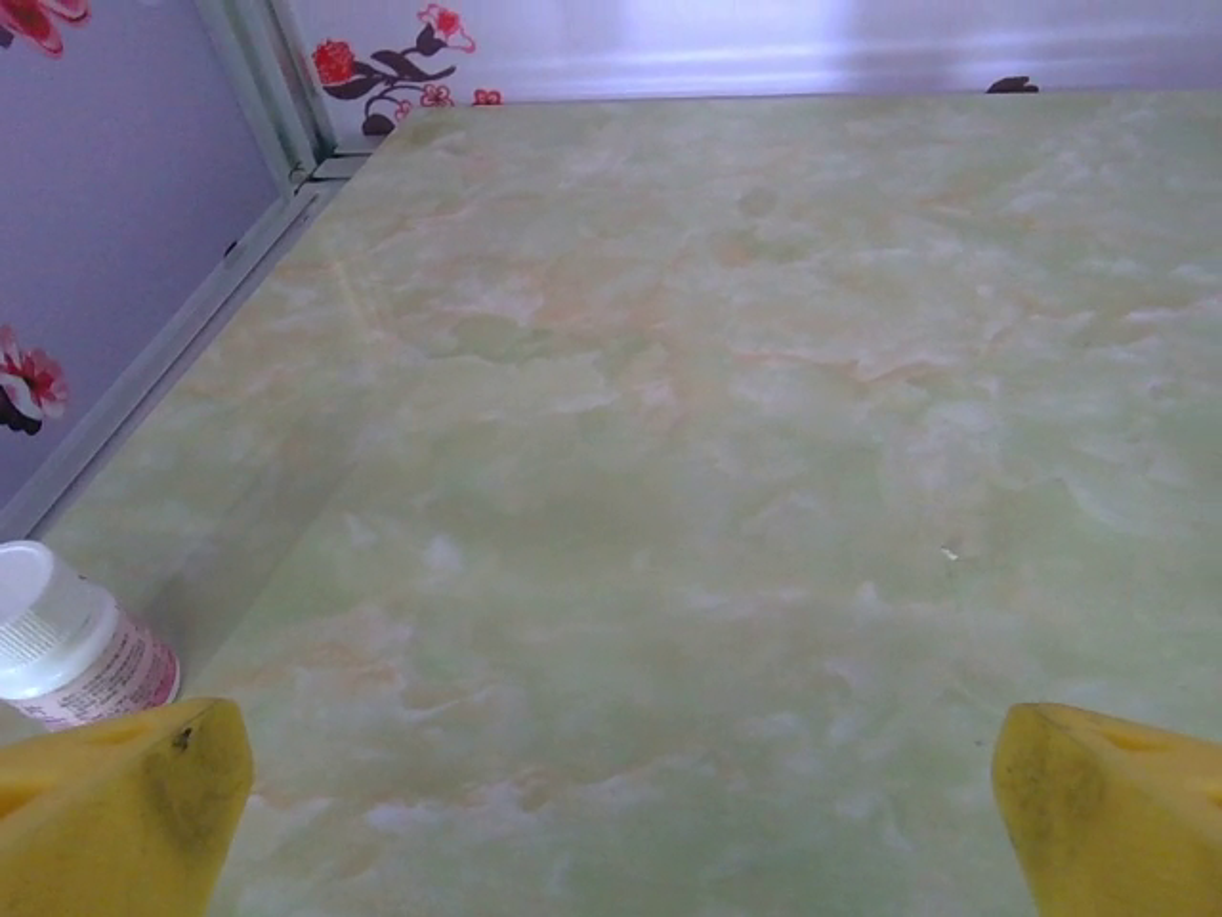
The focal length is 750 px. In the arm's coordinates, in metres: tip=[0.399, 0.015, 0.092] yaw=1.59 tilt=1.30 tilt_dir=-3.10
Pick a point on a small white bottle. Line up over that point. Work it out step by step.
Small white bottle: pixel (67, 646)
Going straight down, the gripper lands at: (654, 882)
Offset right in the picture ≈ -0.125 m
Offset up in the picture ≈ 0.037 m
Picture right, in the arm's axes = (cos(yaw), sin(yaw)) = (cos(1.59), sin(1.59)) = (-0.019, 1.000)
Picture up, in the arm's axes = (-sin(yaw), cos(yaw)) = (-1.000, -0.019)
Move = offset right × picture right + offset up × picture up = -0.125 × (-0.019, 1.000) + 0.037 × (-1.000, -0.019) = (-0.035, -0.126) m
New position = tip + move = (0.399, 0.015) + (-0.035, -0.126) = (0.364, -0.111) m
Length of the move = √((-0.035)² + (-0.126)²) = 0.131 m
Already lined up (within 0.02 m)? 0.131 ≥ 0.02, so no
